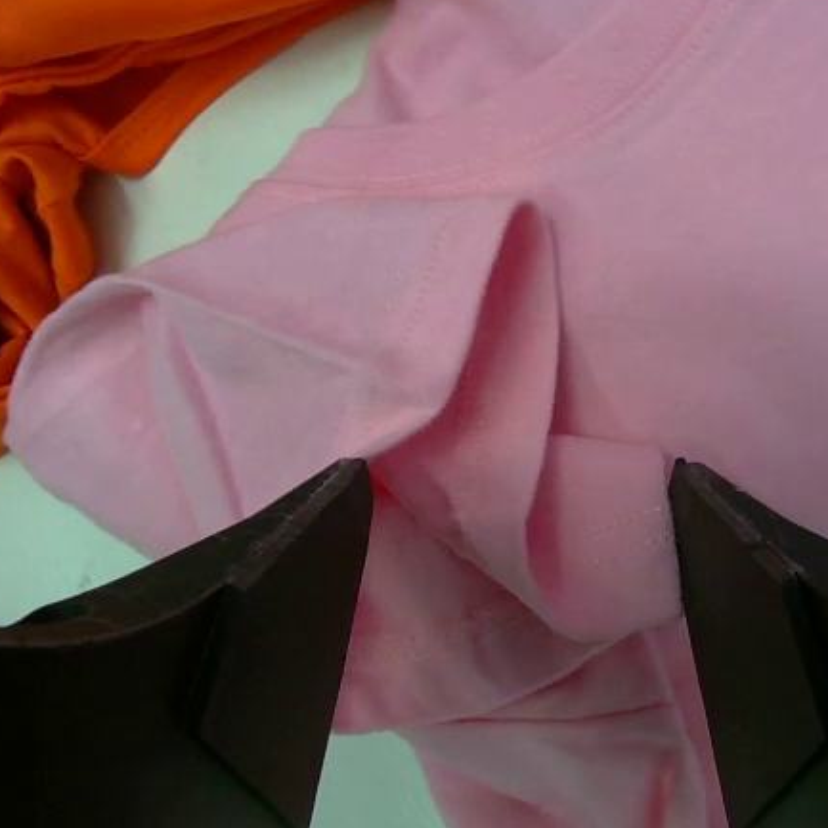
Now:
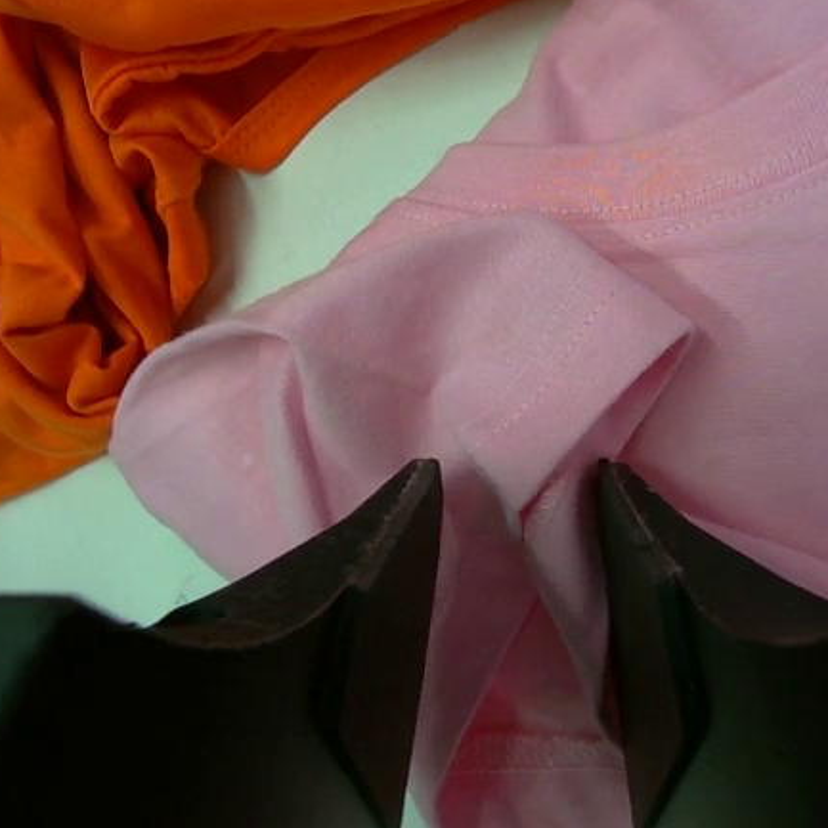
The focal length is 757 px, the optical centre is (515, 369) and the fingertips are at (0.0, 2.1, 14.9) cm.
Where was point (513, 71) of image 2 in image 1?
[350, 70]
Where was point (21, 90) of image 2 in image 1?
out of view
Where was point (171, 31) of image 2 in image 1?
[40, 47]
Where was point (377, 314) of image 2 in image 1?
[250, 274]
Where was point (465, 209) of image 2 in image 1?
[315, 183]
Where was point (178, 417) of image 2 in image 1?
[70, 392]
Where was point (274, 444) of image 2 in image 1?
[164, 400]
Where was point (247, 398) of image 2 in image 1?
[133, 365]
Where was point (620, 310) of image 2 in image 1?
[463, 249]
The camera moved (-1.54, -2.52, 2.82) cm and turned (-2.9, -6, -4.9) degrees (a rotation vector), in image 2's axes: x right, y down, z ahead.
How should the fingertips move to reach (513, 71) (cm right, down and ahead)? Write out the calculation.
Match in image 1: (350, 70)
Lens distortion: small
With the camera's turn undone = (350, 70) rotated by (2.9, 6, 4.9) degrees = (456, 20)
Shift in x = 456 - 513 = -57 px
Pixels from centre = 456 - 515 = -59 px
Depth = (focal length * move right - pixels from centre * move ahead) / shift = (757 * (-1.54) - (-59) * 2.82) / (-57) = (-1165.78 - (-166.38)) / (-57) = -999.4 / (-57) = 17.5 cm
Right of the camera = (x - centre x) * depth / focal length = (513 - 515) * 17.5 / 757 = 0.0 cm
Down from the camera = (y - centre y) * depth / focal length = (71 - 369) * 17.5 / 757 = -6.9 cm
Offset = (right, down, depth) - fingertips = (0.0, -6.9, 17.5) - (0.0, 2.1, 14.9) = (0.0, -9.0, 2.6) cm
Would the fingertips close on that exact spot? no
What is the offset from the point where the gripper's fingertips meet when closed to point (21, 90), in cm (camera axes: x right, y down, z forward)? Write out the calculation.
Match in image 1: out of view, so can't triangulate
Depth: about 19.2 cm
Right of the camera: about -12.7 cm
Down from the camera: about -7.2 cm
Offset = (right, down, depth) - fingertips = (-12.7, -7.2, 19.2) - (0.0, 2.1, 14.9) = (-12.7, -9.3, 4.3) cm
Would the fingertips close on that exact spot? no
